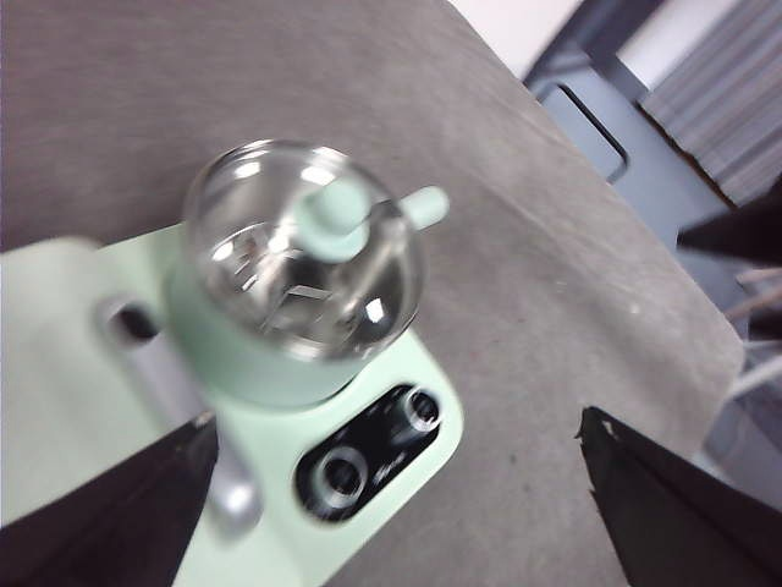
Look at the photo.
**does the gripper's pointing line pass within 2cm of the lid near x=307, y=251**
no

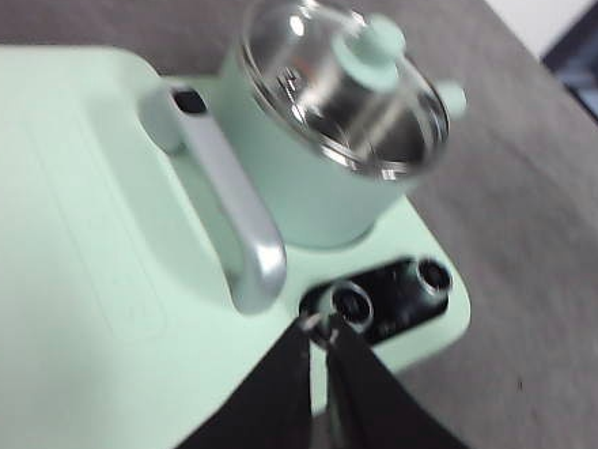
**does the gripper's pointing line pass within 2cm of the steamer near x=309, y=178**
no

